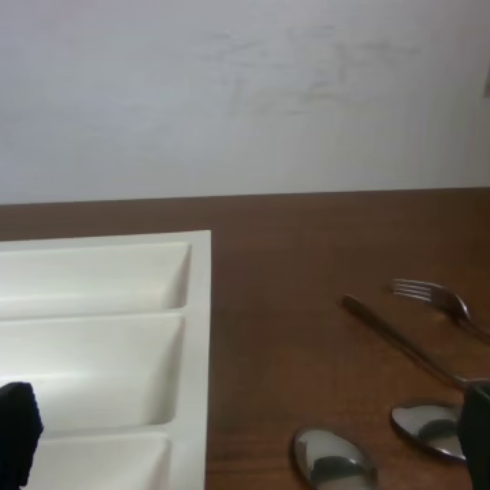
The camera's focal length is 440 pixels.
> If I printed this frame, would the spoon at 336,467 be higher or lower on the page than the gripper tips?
The spoon at 336,467 is lower in the frame.
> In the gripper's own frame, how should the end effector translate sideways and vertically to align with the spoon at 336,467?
It's 5.5 centimeters right and 16.1 centimeters down in the gripper's frame.
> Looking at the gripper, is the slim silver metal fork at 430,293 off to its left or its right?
Easy: right.
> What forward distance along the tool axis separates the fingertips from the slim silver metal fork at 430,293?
Close to 28.1 centimeters.
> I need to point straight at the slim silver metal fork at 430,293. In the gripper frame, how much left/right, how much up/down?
You'd move 17.1 centimeters right and 14.0 centimeters down.
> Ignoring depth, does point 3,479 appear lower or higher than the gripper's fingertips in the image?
In the image, point 3,479 appears lower than the gripper's fingertips.
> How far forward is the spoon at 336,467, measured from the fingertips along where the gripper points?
Estimated 11.3 centimeters.
